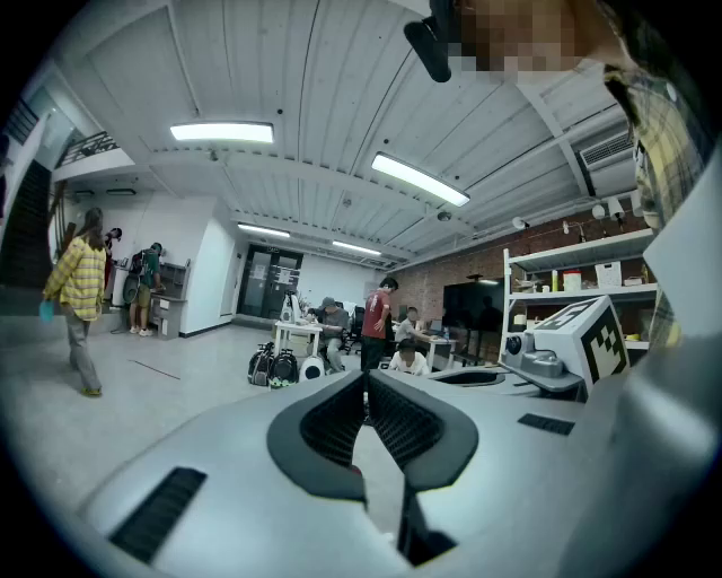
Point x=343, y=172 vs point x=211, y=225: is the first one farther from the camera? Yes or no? No
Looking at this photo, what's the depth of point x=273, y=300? 4.36 m
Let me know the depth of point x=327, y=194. 2.66 m
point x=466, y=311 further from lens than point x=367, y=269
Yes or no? No
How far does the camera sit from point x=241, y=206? 2.99 m
